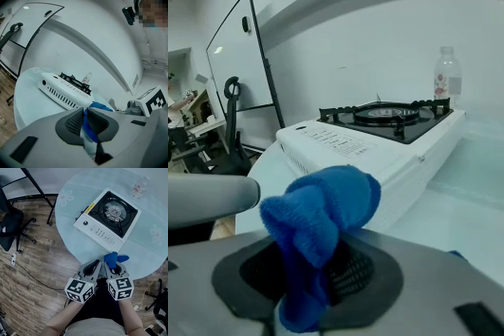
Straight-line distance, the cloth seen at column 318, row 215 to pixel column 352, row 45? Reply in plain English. The Euclidean distance from the cloth seen at column 318, row 215 to pixel column 352, row 45 measures 988 mm.
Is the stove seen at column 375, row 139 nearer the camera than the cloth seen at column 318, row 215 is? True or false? False
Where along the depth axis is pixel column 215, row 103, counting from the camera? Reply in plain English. The distance from the camera to pixel column 215, row 103 is 1694 mm.
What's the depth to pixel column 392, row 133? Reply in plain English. The estimated depth of pixel column 392, row 133 from the camera is 183 mm.
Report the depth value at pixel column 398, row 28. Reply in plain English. The depth at pixel column 398, row 28 is 534 mm.
